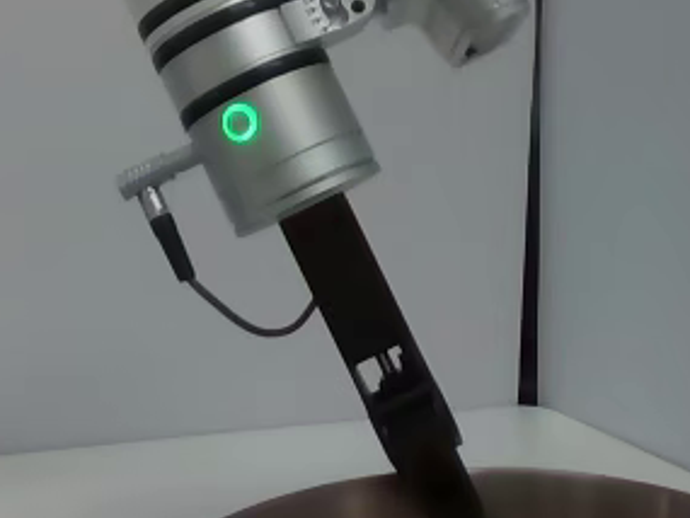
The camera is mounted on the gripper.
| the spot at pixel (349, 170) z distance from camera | 0.484 meters |
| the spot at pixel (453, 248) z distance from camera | 1.016 meters |
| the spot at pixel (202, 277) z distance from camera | 0.941 meters |
